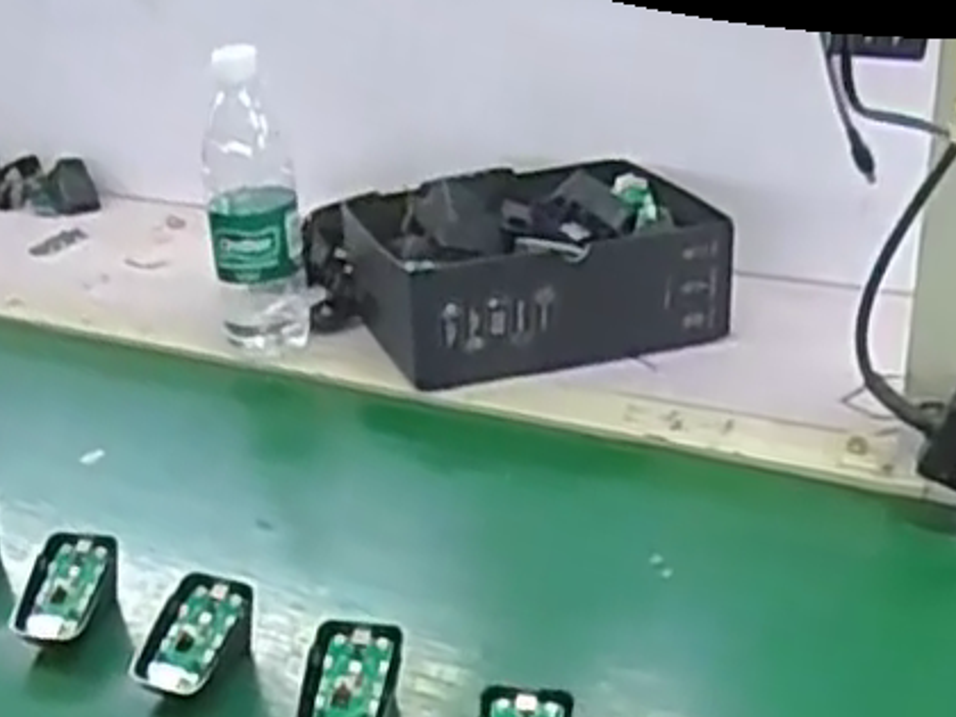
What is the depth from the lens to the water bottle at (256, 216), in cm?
99.0
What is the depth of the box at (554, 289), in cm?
101.0
